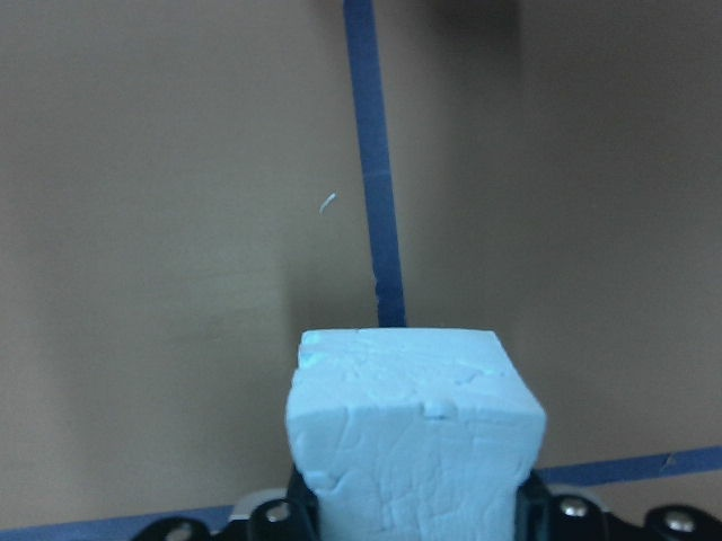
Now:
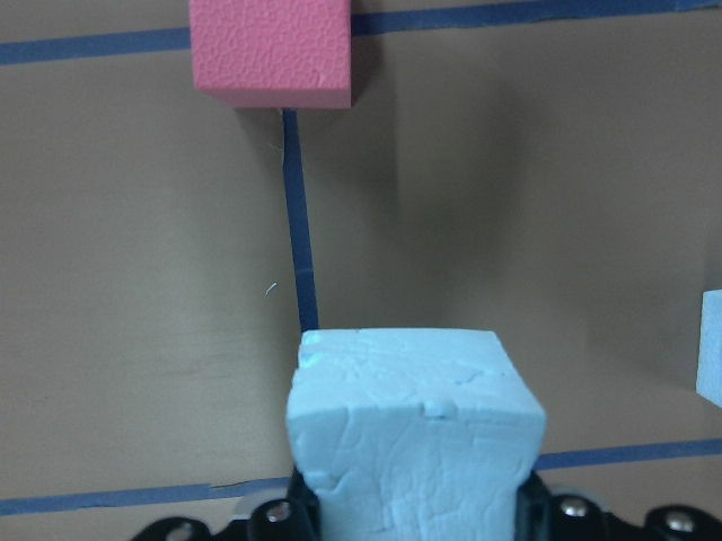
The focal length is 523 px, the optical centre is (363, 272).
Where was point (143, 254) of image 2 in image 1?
[135, 155]
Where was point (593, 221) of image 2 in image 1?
out of view
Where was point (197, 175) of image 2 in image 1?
[214, 28]
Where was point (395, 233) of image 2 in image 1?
[513, 112]
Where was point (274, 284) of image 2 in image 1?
[333, 196]
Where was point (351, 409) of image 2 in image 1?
moved
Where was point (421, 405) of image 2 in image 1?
moved
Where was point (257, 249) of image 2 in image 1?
[307, 143]
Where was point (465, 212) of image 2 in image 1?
[618, 76]
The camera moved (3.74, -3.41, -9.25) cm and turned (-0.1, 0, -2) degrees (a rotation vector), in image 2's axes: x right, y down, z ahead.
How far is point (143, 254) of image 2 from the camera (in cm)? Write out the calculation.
Same point in image 1: (135, 155)
Lens distortion: small
With the camera's turn undone = (135, 155) rotated by (0.1, 0, 2) degrees = (139, 146)
Shift in y = 146 - 254 = -108 px
Pixels from centre = 146 - 272 = -126 px
Depth = (focal length × move down - pixels from centre × move ahead) / shift = (523 × (-3.41) - (-126) × (-9.25)) / (-108) = (-1783.43 - 1165.5) / (-108) = -2948.93 / (-108) = 27.3 cm
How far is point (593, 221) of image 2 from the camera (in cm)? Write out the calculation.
Same point in image 1: out of view, so can't triangulate
Depth by eye ≈ 27.6 cm
